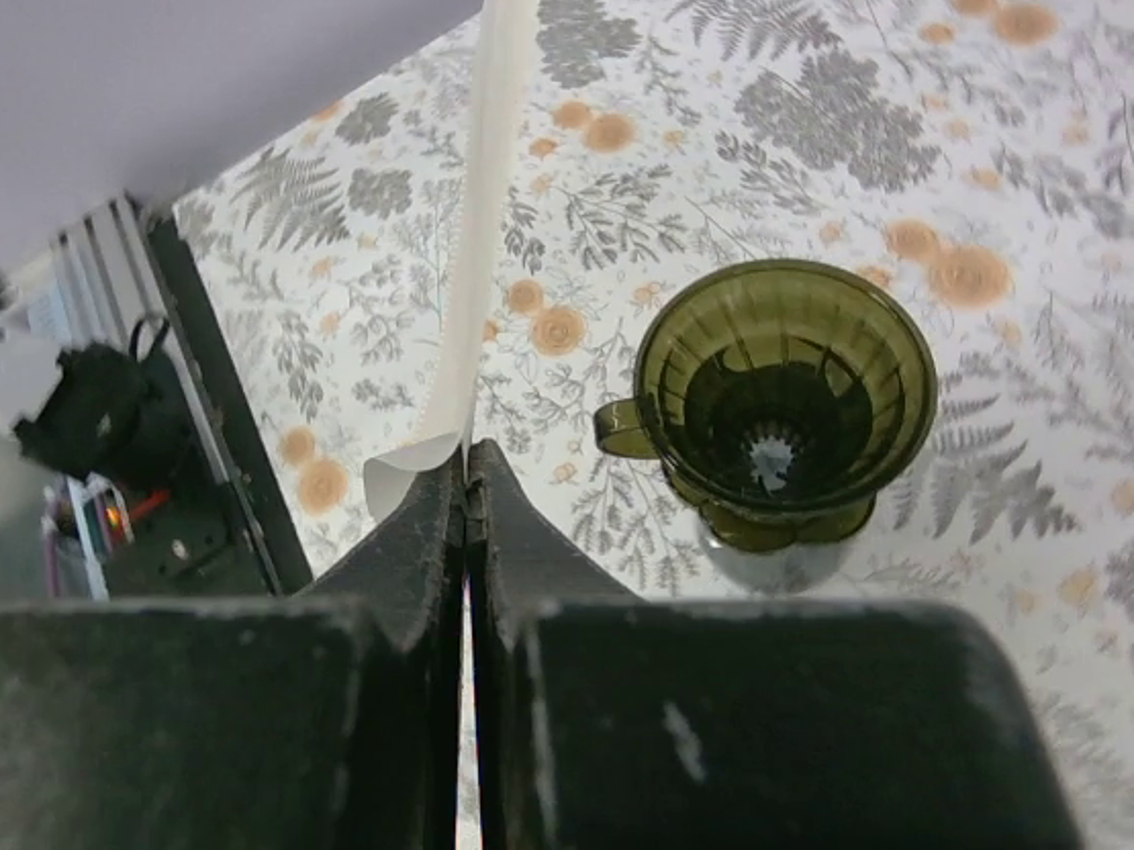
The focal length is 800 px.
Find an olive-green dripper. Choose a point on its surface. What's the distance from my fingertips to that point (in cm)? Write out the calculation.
Where the fingertips would meet: at (465, 457), depth ~ 14.9 cm
Olive-green dripper: at (781, 405), depth ~ 35.5 cm
Ahead = object depth - fingertip depth = 35.5 - 14.9 = 20.6 cm
Right of the fingertips ~ 13.8 cm
Down from the fingertips ~ 0.2 cm
Straight-line distance = sqrt(ahead**2 + right**2 + down**2) = sqrt(20.6**2 + 13.8**2 + 0.2**2) = 24.8 cm
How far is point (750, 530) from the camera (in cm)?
34.2
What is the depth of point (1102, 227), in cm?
49.0
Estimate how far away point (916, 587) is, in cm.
43.3
